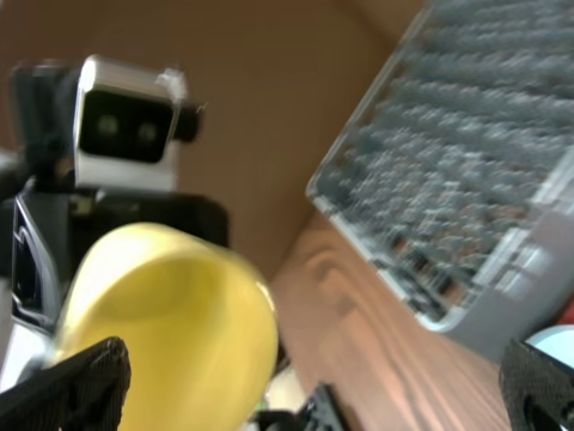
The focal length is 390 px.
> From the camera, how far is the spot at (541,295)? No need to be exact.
37 centimetres.
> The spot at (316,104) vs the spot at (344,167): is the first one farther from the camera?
Yes.
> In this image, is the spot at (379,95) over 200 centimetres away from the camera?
No.
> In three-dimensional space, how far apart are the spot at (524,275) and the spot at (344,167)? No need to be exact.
46 centimetres.
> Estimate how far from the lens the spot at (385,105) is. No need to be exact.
75 centimetres.
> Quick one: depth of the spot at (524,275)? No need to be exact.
37 centimetres.
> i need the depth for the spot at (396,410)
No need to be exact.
50 centimetres.
